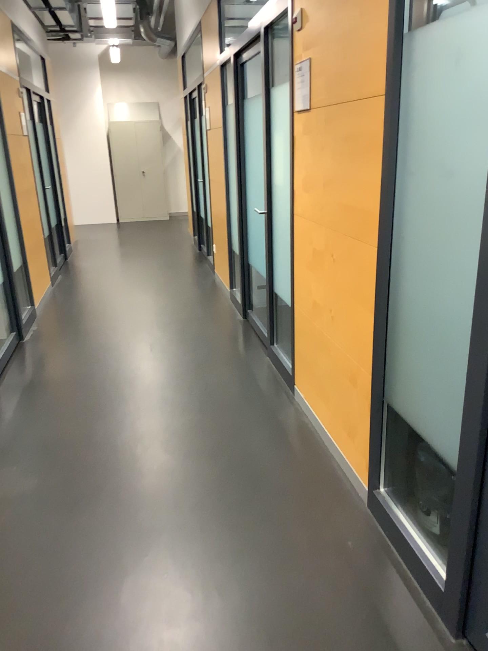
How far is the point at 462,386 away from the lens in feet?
4.64

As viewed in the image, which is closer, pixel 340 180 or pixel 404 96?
pixel 404 96

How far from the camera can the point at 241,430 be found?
2.87m

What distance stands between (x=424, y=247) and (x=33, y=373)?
113 inches

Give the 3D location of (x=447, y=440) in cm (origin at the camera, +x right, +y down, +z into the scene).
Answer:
(59, 35, 154)

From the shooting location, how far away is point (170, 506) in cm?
227

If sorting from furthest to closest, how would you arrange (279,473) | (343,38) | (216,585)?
(279,473), (343,38), (216,585)

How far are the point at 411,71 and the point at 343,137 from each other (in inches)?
19.0

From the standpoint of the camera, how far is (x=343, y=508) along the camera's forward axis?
7.32 feet

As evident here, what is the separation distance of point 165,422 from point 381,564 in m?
1.44

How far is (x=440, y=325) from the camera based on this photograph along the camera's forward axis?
5.14 ft

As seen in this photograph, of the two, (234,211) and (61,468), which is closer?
(61,468)

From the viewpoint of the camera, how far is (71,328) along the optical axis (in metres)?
4.54

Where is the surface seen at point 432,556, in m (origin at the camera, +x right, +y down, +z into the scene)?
(0.62, 0.78, 1.76)

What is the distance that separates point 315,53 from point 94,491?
6.93 feet

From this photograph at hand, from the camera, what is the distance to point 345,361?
2.29 metres

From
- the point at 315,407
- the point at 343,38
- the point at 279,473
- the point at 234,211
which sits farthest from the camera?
the point at 234,211

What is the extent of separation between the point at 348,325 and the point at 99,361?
2.19 m

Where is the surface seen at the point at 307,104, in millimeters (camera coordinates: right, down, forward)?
(279, -925, 2330)

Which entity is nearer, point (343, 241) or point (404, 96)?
point (404, 96)

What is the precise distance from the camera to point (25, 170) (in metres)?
4.66

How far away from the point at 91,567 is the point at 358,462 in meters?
1.11

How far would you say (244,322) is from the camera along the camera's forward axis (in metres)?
4.48
